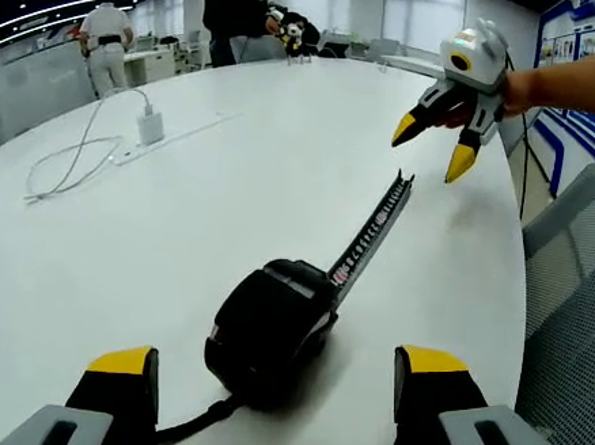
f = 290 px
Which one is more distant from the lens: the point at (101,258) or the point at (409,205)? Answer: The point at (409,205).
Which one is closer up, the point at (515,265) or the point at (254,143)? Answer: The point at (515,265).
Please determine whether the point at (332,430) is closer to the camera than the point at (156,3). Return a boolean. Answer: True
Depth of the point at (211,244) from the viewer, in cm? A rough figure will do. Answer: 27 cm.
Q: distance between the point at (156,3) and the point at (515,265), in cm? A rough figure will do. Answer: 748 cm.
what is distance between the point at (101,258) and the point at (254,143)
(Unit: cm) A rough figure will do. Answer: 31 cm.
